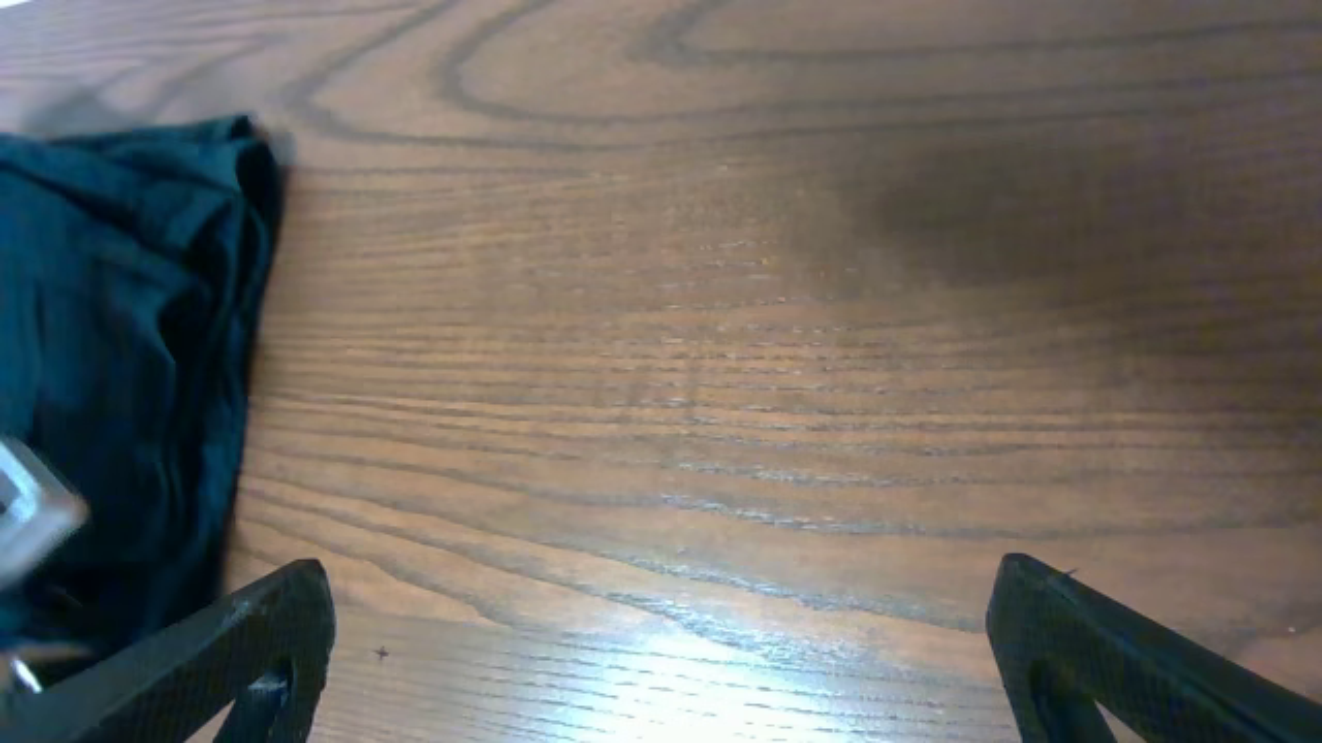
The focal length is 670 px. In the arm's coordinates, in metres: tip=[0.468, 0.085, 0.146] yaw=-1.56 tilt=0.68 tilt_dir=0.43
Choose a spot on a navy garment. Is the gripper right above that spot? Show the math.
Navy garment: at (139, 209)
Where the gripper would land: (790, 541)
Offset right in the picture ≈ -0.333 m
Offset up in the picture ≈ 0.162 m
Picture right, in the arm's axes = (cos(yaw), sin(yaw)) = (cos(-1.56), sin(-1.56)) = (0.011, -1.000)
Picture up, in the arm's axes = (-sin(yaw), cos(yaw)) = (1.000, 0.011)
Move = offset right × picture right + offset up × picture up = -0.333 × (0.011, -1.000) + 0.162 × (1.000, 0.011) = (0.158, 0.335) m
Goal = tip + move = (0.468, 0.085) + (0.158, 0.335) = (0.626, 0.420) m
Length of the move = √(0.158² + 0.335²) = 0.370 m
Lined up (within 0.02 m)? 0.370 ≥ 0.02, so no
